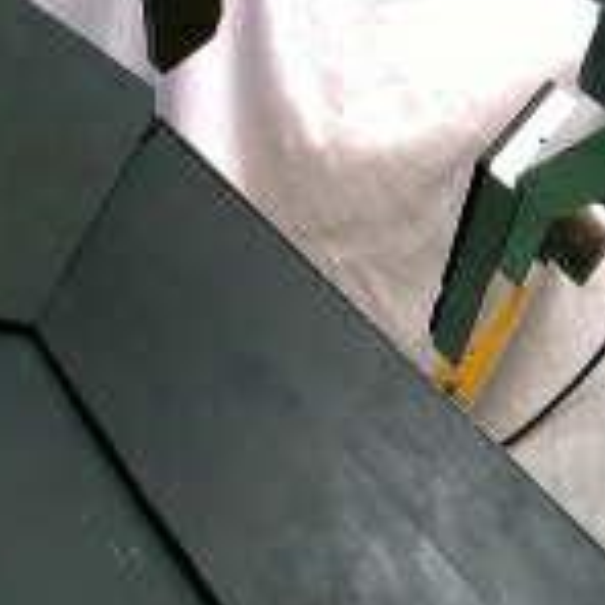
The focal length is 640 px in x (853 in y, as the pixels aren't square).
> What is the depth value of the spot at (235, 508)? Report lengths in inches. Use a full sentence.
In this image, the depth of the spot at (235, 508) is roughly 16.4 inches.
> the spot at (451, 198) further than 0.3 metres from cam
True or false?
true
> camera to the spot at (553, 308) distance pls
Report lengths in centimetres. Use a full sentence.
The distance from the camera to the spot at (553, 308) is 55.9 centimetres.
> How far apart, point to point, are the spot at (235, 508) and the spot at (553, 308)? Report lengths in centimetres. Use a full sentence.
The spot at (553, 308) lies at a distance from the spot at (235, 508) of about 31.1 centimetres.
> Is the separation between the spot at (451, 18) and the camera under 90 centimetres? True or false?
true
